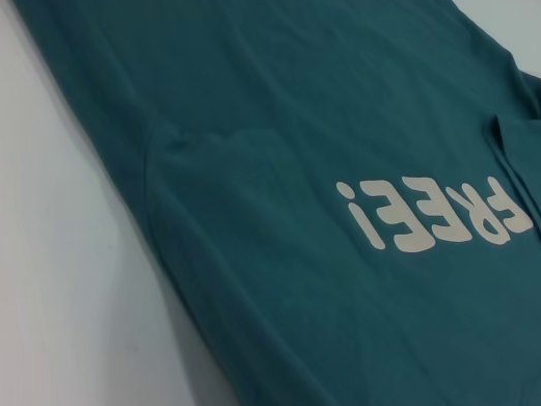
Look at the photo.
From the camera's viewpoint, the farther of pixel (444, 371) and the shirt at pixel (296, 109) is the shirt at pixel (296, 109).
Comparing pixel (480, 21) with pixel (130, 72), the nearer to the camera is pixel (130, 72).
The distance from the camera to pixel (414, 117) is 480 mm.
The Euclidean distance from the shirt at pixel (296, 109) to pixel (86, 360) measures 228 mm.
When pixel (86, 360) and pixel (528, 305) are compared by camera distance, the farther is pixel (528, 305).
